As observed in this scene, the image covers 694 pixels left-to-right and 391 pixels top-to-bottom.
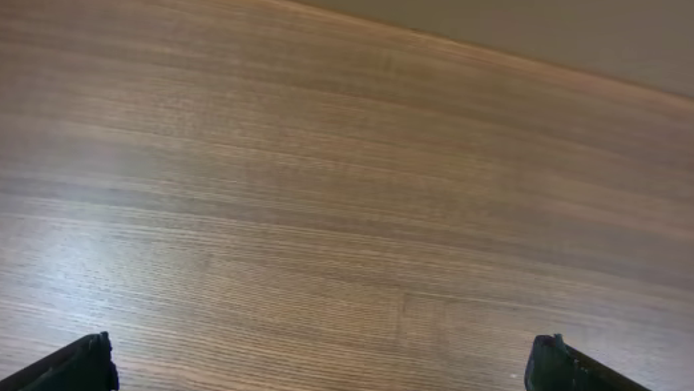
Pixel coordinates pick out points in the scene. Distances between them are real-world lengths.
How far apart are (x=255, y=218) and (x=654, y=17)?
418 millimetres

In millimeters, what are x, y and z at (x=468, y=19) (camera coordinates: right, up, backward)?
(124, 180, -451)

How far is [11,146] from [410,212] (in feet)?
1.140

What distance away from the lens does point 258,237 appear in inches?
14.14

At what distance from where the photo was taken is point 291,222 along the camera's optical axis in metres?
0.370

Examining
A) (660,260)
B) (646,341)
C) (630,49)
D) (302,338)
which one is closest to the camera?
(302,338)

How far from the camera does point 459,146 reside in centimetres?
43.2

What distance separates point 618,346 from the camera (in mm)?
387

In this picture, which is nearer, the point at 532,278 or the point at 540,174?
the point at 532,278

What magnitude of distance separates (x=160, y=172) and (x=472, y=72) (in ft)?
1.090

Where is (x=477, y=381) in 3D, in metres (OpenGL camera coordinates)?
(0.106, -0.150, -0.351)

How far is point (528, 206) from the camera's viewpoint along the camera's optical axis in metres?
0.422

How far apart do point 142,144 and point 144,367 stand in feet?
0.609

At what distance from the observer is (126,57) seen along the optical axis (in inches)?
15.61

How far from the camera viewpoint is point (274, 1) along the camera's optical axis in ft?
1.489

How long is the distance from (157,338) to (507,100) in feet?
1.322

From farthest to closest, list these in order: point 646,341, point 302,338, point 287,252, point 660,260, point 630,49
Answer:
point 630,49 → point 660,260 → point 646,341 → point 287,252 → point 302,338

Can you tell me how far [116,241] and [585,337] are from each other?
0.406 meters

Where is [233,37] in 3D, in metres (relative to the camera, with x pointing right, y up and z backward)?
(-0.114, 0.157, -0.428)

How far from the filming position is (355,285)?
361mm

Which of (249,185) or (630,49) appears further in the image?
(630,49)

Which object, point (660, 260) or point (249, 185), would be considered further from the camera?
point (660, 260)

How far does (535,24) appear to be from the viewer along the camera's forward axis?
449 mm
